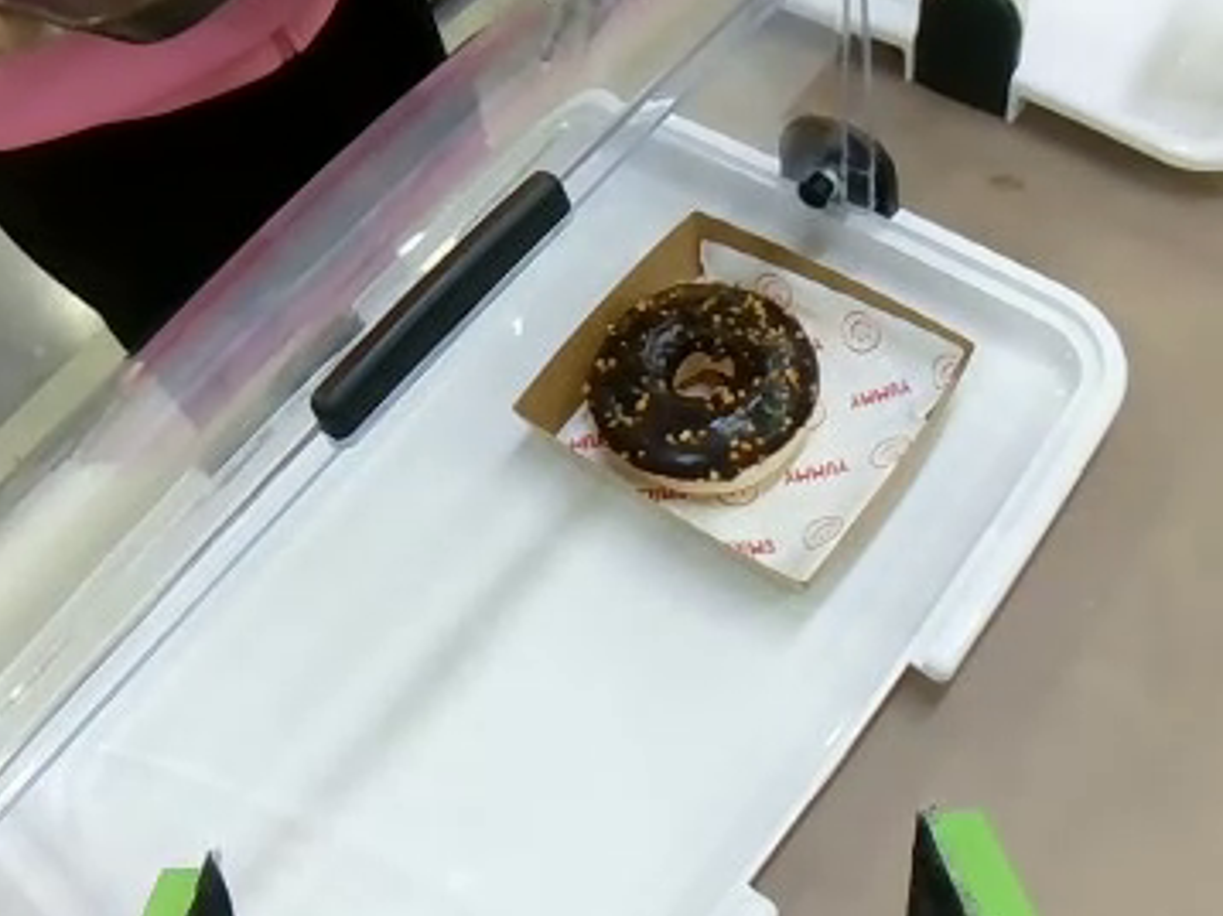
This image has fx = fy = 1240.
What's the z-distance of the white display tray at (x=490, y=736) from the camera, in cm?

about 46.0 centimeters

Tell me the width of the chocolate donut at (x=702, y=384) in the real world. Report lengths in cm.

about 8.9 centimeters

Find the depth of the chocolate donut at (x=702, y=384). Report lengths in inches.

about 19.4 inches

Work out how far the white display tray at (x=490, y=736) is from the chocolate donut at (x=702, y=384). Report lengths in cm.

about 16.2 centimeters

